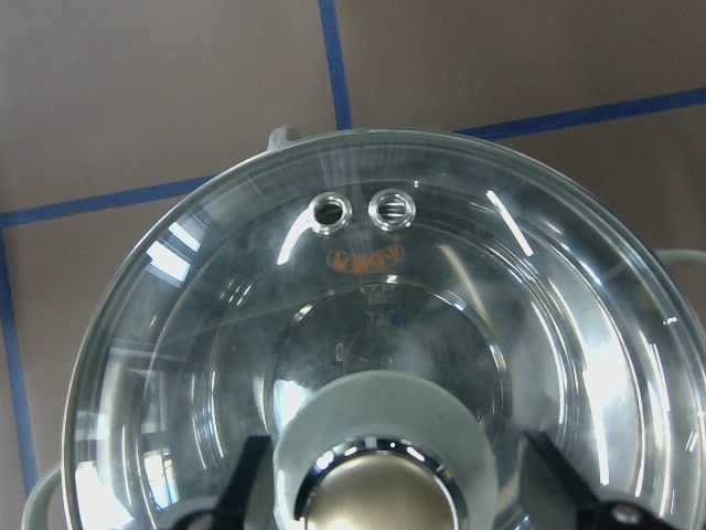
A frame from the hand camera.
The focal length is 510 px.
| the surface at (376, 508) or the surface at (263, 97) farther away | The surface at (263, 97) |
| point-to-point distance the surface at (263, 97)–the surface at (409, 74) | 10cm |
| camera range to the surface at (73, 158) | 34cm |
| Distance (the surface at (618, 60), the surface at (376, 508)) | 31cm |
